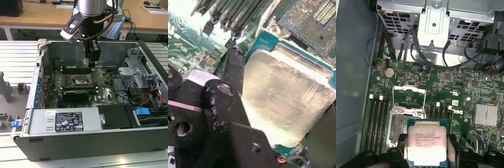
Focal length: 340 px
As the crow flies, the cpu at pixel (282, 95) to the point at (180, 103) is 5.5 cm.
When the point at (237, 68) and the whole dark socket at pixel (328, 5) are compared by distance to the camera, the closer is the point at (237, 68).
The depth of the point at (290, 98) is 14.7 cm.
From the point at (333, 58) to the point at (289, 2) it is 6.2 cm.
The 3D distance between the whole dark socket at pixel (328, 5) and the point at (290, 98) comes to 14.2 cm.
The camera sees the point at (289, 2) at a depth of 26.6 cm.
